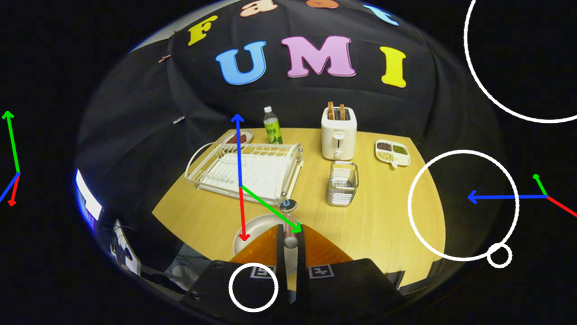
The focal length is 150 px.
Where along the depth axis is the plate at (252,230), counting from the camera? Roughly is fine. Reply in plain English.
Estimated at 13 inches.
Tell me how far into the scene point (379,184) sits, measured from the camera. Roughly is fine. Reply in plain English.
The depth is 15 inches.
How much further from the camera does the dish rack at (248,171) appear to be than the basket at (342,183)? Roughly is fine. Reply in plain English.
5 inches, approximately.
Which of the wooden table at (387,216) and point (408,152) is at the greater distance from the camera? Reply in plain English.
Point (408,152), I'd say.
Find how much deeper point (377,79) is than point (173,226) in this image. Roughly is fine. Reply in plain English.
Point (377,79) is farther by 6 inches.
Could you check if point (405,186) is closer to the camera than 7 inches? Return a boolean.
false
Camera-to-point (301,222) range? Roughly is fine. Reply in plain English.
13 inches or so.
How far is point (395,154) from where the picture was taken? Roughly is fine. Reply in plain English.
18 inches or so.
